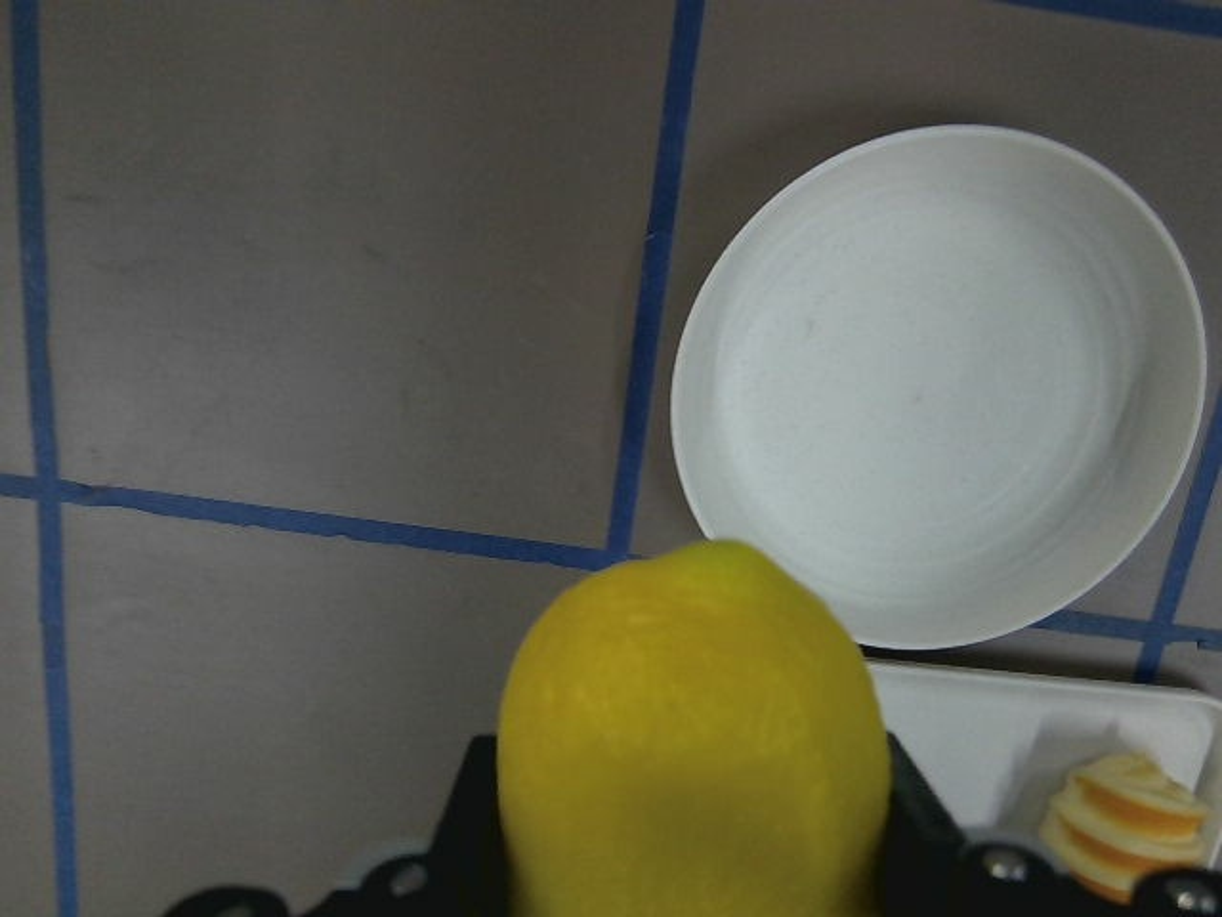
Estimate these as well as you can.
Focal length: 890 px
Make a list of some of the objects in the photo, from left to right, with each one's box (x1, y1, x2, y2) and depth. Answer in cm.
- white bowl: [672, 126, 1205, 650]; 34.8 cm
- white tray: [869, 661, 1222, 864]; 39.2 cm
- orange and white pastry: [1039, 753, 1209, 904]; 36.6 cm

